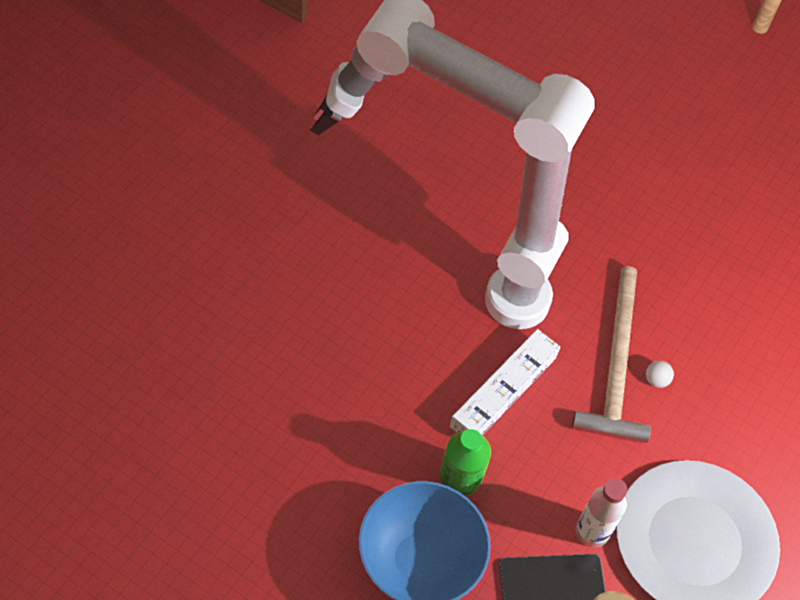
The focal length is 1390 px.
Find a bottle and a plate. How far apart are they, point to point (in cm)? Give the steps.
Bottle: pixel (602, 513), depth ≈ 183.7 cm
Plate: pixel (698, 534), depth ≈ 194.9 cm
Offset across the image ≈ 15.8 cm
Depth offset = 194.9 - 183.7 = 11.2 cm
Distance = √(offset across the image² + depth offset²) = √(15.8² + 11.2²) = 19.4 cm
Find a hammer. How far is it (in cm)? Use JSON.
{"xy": [617, 374], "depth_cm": 204.5}
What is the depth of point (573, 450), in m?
2.004
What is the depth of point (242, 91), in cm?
228.6
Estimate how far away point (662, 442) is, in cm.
202.2
